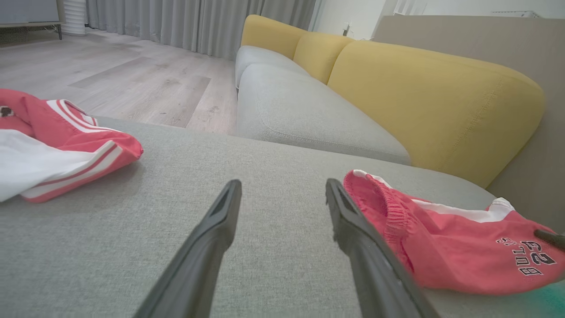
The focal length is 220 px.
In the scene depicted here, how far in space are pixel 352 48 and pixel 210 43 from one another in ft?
8.532

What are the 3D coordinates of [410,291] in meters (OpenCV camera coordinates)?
(0.034, 0.033, 0.056)

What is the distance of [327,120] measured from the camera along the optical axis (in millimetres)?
696

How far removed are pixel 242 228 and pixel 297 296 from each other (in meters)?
0.080

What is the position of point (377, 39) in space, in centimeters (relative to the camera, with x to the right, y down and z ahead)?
(71.5, -98.3, 160.4)

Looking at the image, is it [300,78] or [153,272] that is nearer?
[153,272]

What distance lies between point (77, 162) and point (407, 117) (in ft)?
3.113

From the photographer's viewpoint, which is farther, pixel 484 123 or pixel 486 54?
pixel 486 54

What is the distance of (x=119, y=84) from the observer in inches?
55.11

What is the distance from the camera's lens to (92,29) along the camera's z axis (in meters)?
2.687

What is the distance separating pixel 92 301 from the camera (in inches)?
5.38

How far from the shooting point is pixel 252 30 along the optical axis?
242.6 cm

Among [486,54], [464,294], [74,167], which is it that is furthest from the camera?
[486,54]

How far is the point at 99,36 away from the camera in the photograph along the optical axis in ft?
7.990

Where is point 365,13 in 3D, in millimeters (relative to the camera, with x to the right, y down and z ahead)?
(700, -1319, 1788)

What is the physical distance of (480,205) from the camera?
42.8 cm

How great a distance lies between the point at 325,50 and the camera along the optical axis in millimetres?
1669

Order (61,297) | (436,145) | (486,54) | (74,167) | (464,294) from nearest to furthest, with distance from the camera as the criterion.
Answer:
(61,297) → (74,167) → (464,294) → (436,145) → (486,54)

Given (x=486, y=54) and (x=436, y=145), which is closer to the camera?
(x=436, y=145)

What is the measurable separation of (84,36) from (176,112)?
219.6 centimetres

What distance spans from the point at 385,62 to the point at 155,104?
1298mm

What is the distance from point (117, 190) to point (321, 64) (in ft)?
5.806

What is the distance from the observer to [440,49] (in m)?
1.085
